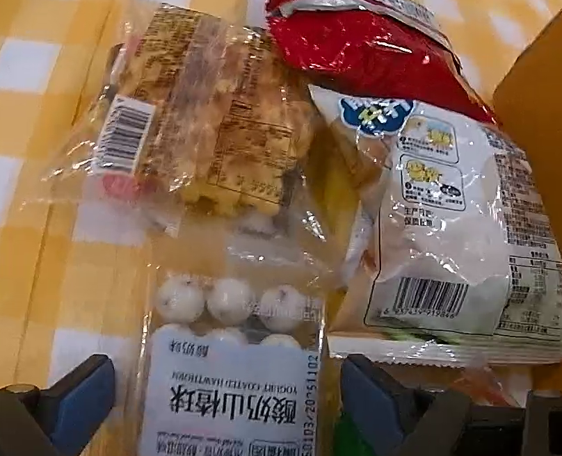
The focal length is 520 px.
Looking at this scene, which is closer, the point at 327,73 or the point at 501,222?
the point at 501,222

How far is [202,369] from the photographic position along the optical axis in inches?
5.87

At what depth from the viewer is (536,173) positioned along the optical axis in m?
0.23

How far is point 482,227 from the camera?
0.17m

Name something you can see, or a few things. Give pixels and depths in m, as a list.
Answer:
- red foil bag [359,42]: 0.211 m
- waffle pack [206,119]: 0.175 m
- white bread bag [456,223]: 0.169 m
- yogurt hawthorn ball pack [234,390]: 0.149 m

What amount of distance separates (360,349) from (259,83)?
10.4 cm

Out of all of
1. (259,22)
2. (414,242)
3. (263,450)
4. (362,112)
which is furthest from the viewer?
(259,22)

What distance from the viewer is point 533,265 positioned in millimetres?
174

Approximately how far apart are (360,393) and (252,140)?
0.315 ft

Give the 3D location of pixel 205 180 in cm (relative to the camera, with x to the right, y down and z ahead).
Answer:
(-2.4, -1.6, 16.7)

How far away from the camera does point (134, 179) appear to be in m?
0.16

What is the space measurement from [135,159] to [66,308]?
5.5cm

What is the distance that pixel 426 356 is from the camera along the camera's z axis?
16.9 cm

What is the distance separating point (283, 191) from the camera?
7.33 inches

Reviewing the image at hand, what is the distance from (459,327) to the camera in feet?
0.56

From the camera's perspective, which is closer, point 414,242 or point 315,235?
point 414,242

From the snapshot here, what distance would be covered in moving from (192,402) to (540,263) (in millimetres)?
132

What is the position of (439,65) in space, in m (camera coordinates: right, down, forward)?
(0.075, -0.075, 0.225)
